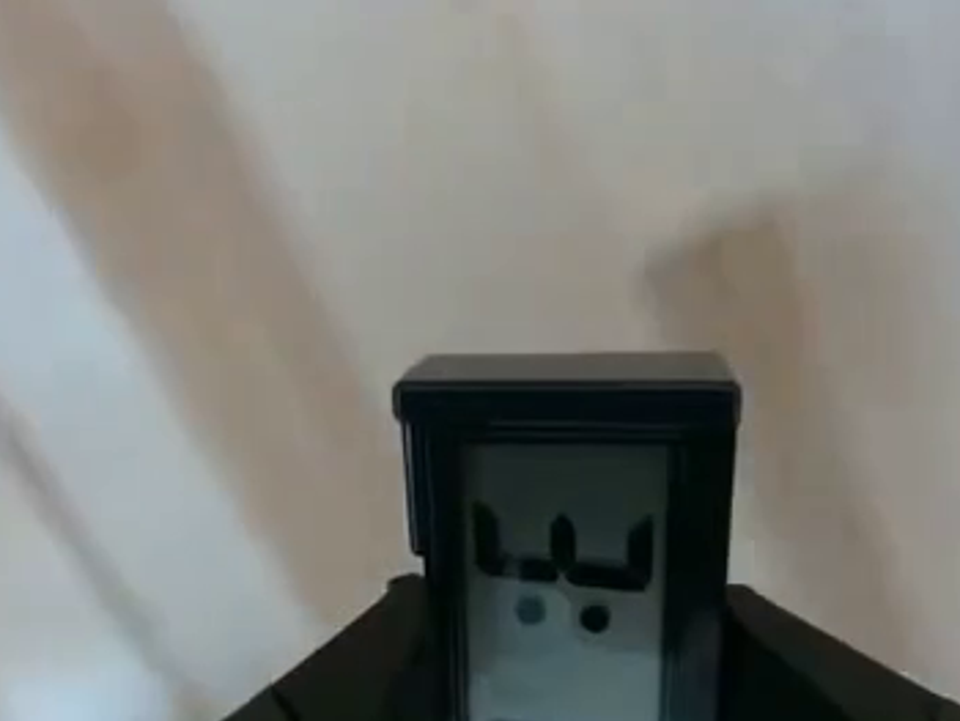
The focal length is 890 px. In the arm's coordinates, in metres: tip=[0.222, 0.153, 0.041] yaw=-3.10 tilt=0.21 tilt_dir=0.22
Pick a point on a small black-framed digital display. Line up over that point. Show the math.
Small black-framed digital display: at (569, 615)
Spot straight below the gripper: (577, 618)
Error right in the image ≈ 0.000 m
Error up in the image ≈ 0.007 m
Image right, in the arm's axes = (cos(yaw), sin(yaw)) = (cos(-3.10), sin(-3.10)) = (-0.999, -0.042)
Image up, in the arm's axes = (-sin(yaw), cos(yaw)) = (0.042, -0.999)
Move = error right × image right + error up × image up = 0.000 × (-0.999, -0.042) + 0.007 × (0.042, -0.999) = (0.000, -0.007) m
Goal = tip + move = (0.222, 0.153) + (0.000, -0.007) = (0.222, 0.146) m
Distance to move = √(0.000² + (-0.007)²) = 0.007 m
Already lined up (within 0.02 m)? 0.007 < 0.02, so yes
